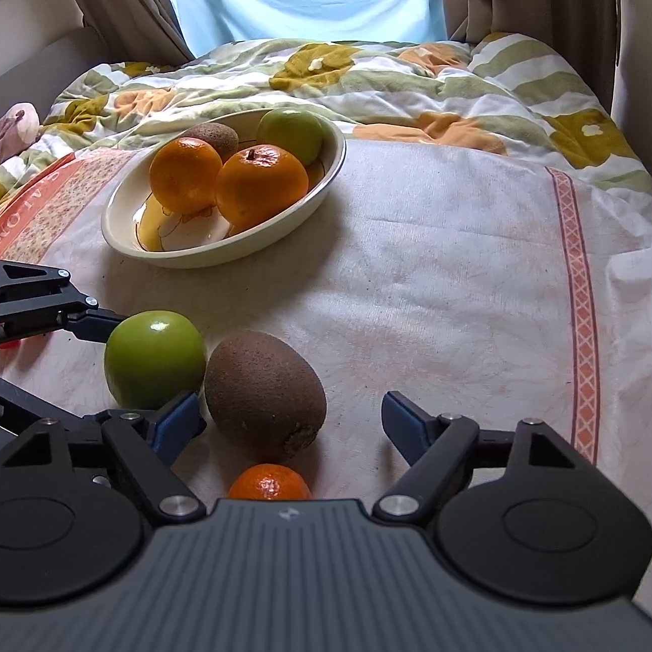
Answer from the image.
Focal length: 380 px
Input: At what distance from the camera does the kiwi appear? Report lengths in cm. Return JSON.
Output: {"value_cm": 13.8}
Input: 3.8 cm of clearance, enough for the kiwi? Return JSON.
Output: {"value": false}
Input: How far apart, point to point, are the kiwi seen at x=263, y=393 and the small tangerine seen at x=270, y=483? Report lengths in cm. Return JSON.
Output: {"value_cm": 3.6}
